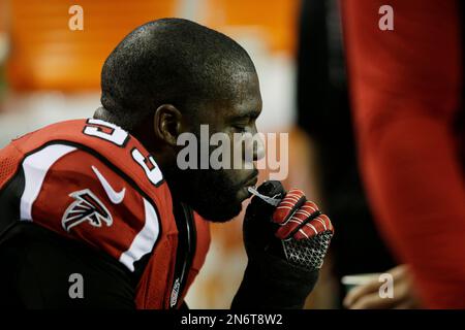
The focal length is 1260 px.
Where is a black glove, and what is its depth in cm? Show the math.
Pixel: (282, 250)
Edge pixels: (270, 307), (293, 189)
Apparent span = √((293 - 270)² + (307 - 189)²) = 120 px
True span ≈ 15.5 cm
Distance from the camera = focal length · true span / apparent span = 1260 · 15.5 / 120 = 162.8 cm
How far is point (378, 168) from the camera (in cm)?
206.4
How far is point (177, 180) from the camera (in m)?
1.606
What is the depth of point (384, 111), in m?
2.017
